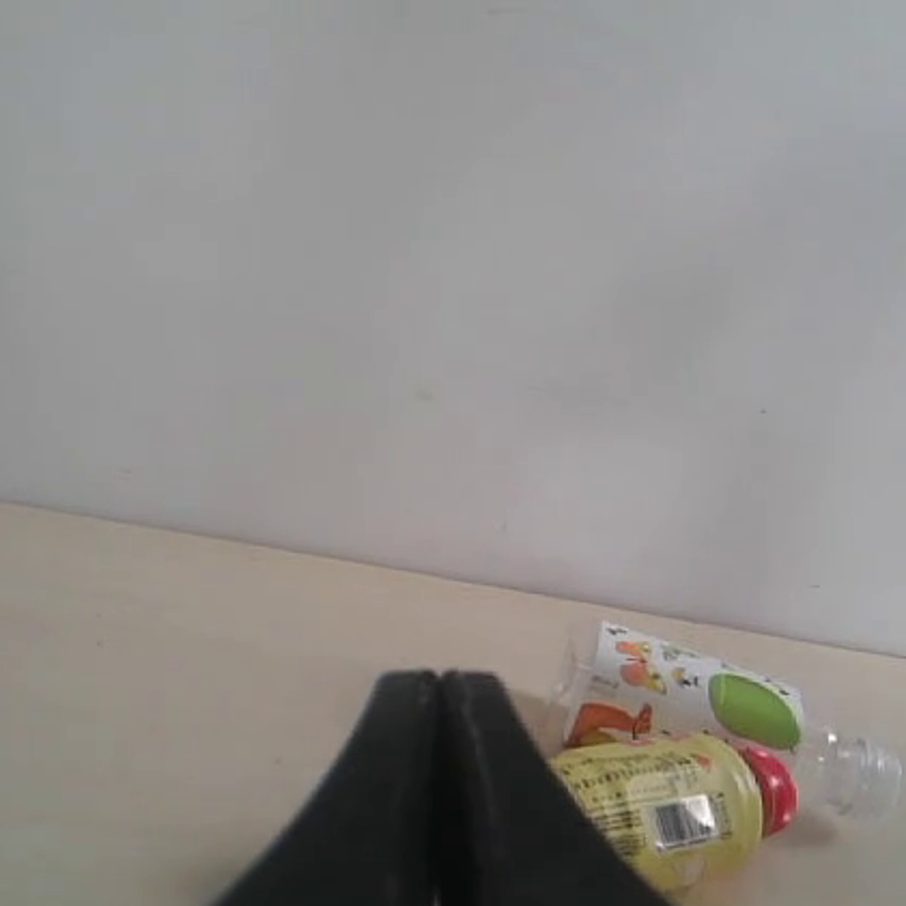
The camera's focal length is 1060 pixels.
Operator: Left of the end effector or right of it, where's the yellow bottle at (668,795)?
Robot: right
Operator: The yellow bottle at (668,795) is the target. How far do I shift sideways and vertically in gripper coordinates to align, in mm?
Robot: right 96 mm; down 216 mm
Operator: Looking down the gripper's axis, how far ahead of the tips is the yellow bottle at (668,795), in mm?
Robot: about 273 mm
